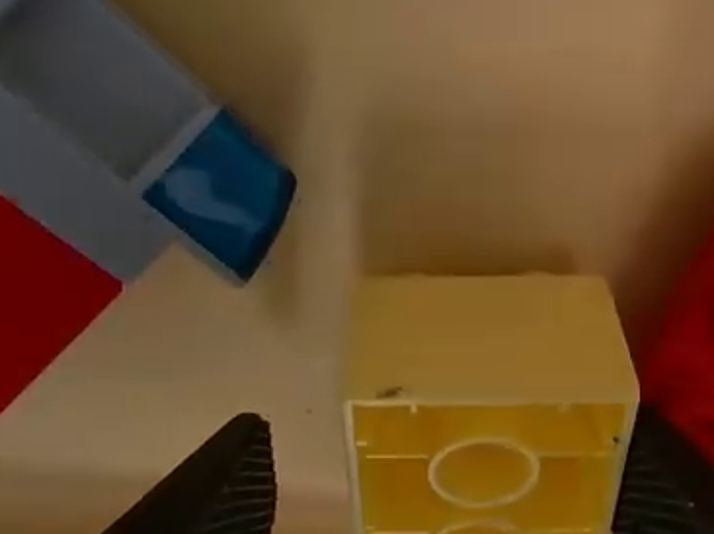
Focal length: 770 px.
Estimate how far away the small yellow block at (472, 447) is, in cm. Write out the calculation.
Physical size ≈ 3.1 cm
Endpoints: (349, 447), (624, 449)
Size in pixels = √((624 − 349)² + (449 − 447)²) = 275 px
Depth = focal length × physical size / size in pixels = 770 × 3.1 / 275 = 8.7 cm
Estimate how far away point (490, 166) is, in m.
0.094
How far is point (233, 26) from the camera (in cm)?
8.4
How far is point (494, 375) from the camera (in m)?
0.081
